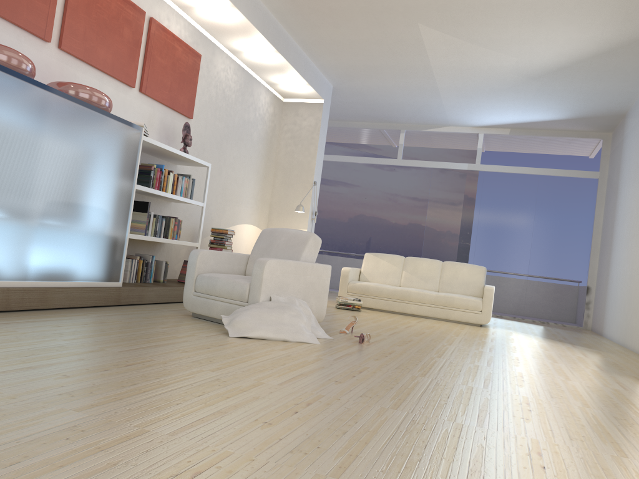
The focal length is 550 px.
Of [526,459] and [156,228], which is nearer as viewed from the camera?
[526,459]

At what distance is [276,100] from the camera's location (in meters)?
9.01

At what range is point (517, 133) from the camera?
10.5 m

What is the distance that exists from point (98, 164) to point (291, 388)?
273 cm

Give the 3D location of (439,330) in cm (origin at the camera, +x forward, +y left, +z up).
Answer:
(619, -134, -102)

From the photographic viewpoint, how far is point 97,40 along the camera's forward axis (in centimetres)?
507

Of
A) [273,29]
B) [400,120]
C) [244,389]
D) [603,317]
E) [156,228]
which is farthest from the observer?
[400,120]

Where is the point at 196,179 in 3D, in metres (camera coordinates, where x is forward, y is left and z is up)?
(6.99, 1.55, 0.75)

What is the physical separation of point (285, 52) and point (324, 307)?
4.06 metres

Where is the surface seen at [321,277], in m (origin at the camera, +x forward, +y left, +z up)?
(4.73, -0.02, -0.33)

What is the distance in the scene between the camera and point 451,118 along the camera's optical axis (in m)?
10.4

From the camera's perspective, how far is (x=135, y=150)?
4.75 m

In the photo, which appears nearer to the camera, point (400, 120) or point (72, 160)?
point (72, 160)

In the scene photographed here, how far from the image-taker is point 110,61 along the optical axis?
525 centimetres

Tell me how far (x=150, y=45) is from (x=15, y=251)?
117 inches

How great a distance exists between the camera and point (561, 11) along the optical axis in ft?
19.4

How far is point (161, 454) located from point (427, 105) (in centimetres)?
905

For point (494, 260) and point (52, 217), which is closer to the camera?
point (52, 217)

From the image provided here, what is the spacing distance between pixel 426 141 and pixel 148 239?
8017 mm

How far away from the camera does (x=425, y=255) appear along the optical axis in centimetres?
1091

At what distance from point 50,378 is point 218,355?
105cm

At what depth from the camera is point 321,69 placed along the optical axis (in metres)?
8.65

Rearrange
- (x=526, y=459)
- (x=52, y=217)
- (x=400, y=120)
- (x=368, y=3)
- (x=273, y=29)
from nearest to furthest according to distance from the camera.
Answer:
1. (x=526, y=459)
2. (x=52, y=217)
3. (x=368, y=3)
4. (x=273, y=29)
5. (x=400, y=120)
